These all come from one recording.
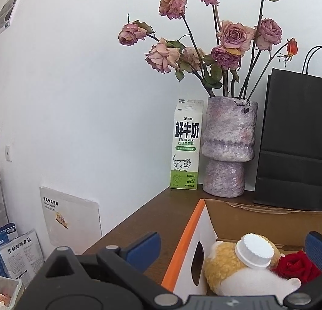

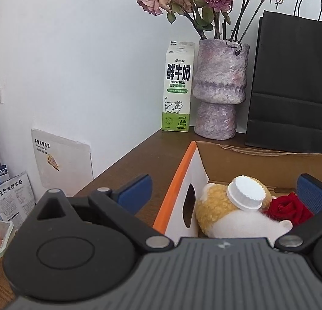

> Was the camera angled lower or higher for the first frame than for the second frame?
Higher
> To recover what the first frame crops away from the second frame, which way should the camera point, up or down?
Down
